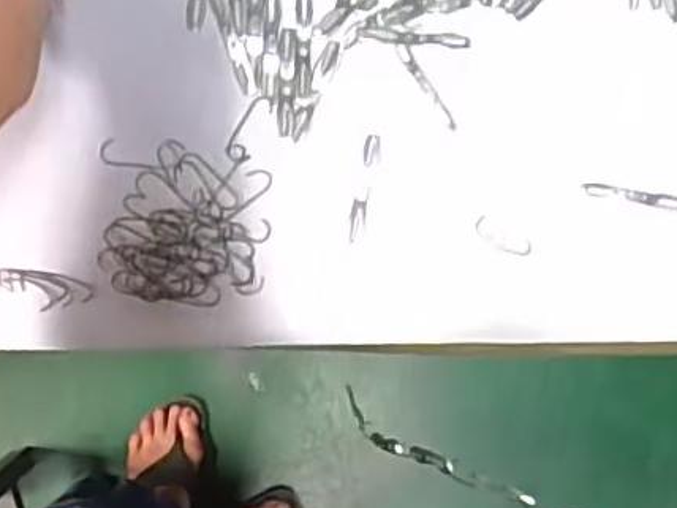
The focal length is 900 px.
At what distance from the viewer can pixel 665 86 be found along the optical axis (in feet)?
1.865

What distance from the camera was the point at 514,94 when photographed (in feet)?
1.817

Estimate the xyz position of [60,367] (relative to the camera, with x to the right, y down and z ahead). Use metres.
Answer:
(-0.387, 0.159, 1.252)

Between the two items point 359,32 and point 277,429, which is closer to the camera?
point 359,32

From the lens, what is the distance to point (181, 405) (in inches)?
49.29

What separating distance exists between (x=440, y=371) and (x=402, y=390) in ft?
0.202

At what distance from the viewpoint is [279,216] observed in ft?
1.735

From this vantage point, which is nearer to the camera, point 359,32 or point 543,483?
point 359,32

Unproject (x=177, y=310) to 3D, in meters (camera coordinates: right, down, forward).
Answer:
(-0.092, 0.032, 0.513)

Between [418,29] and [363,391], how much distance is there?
80.3 centimetres

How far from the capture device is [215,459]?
1.272 m

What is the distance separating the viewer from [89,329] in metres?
0.506

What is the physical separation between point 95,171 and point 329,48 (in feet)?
0.512

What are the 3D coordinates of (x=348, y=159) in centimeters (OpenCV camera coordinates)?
(0.6, -5.6, 53.6)

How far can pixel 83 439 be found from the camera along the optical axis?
48.85 inches

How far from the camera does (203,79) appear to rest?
52.9cm

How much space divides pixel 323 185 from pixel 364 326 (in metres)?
0.087

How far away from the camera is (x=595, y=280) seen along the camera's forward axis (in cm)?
55.6

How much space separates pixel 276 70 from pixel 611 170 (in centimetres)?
21.3

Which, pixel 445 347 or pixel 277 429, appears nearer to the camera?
pixel 445 347

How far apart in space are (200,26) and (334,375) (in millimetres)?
819
